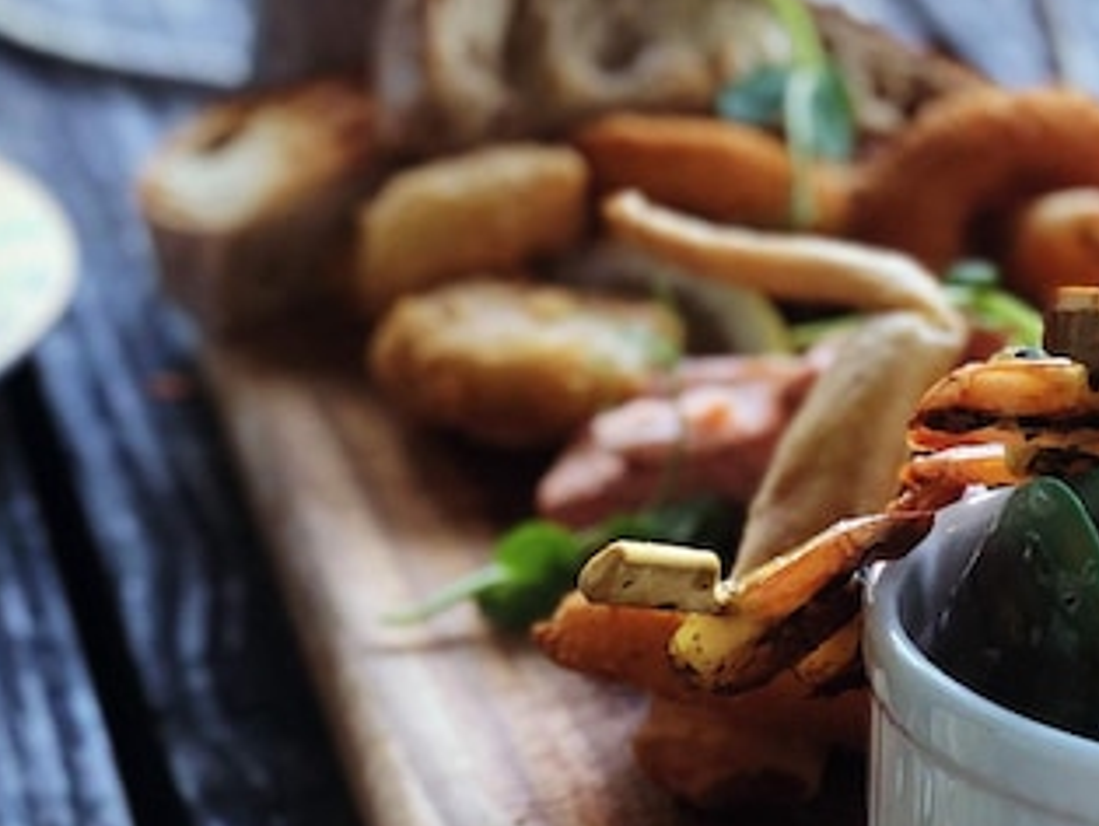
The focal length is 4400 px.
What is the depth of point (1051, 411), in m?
0.584
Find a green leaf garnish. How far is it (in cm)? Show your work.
Position in the image: (565, 558)
Edge pixels: (390, 617), (733, 505)
Size in the image = sqrt((733 - 390)^2 + (617 - 505)^2) = 361 px
Physical size: about 6.0 cm
Distance from the camera = focal length * physical size / size in the image = 4400 * 6.0 / 361 = 73.1 cm
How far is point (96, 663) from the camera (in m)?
0.766
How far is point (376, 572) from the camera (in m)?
0.762
